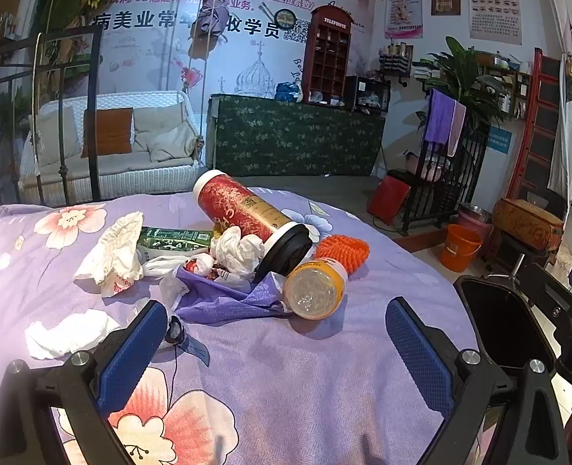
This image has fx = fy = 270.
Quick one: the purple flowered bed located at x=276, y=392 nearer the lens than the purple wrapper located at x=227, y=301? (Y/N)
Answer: Y.
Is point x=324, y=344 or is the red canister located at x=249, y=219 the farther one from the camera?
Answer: The red canister located at x=249, y=219.
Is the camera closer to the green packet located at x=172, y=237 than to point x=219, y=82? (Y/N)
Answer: Y.
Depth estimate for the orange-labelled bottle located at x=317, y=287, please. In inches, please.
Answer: 10.4 inches.
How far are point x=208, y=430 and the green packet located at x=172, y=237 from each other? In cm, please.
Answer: 25.0 centimeters.
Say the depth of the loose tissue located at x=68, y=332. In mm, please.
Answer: 196 millimeters.
